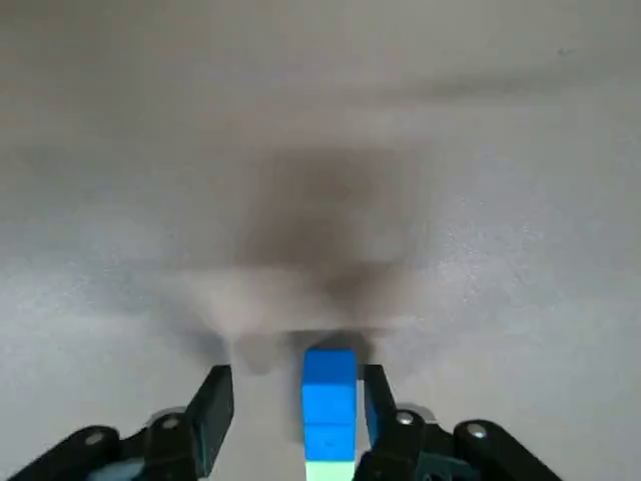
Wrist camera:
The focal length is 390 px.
What's the distance from my viewpoint to the point at (124, 345)?
a: 11.0 cm
b: 15.5 cm
b
what depth is the point at (577, 170) at
a: 21.7 cm
b: 64.9 cm
c: 37.6 cm
d: 12.6 cm
d
Give me the direct distance from the point at (442, 347) to the blue cube near (330, 385).
a: 2.4 cm
b: 5.0 cm
c: 22.2 cm
d: 10.5 cm
b
If I drew a straight line from the point at (408, 209) to the point at (272, 250), how long would it be?
a: 1.5 cm
b: 3.3 cm
c: 2.2 cm
d: 4.9 cm
d
how far between the point at (409, 370) and the point at (440, 300)
a: 1.7 cm
b: 3.4 cm
b
Need depth of the blue cube near (330, 385) from the camera.
a: 13.0 cm
b: 8.8 cm
a
Distance of the point at (408, 209) from the lens?
a: 50.7 cm
b: 99.3 cm
c: 25.9 cm
d: 13.2 cm
d
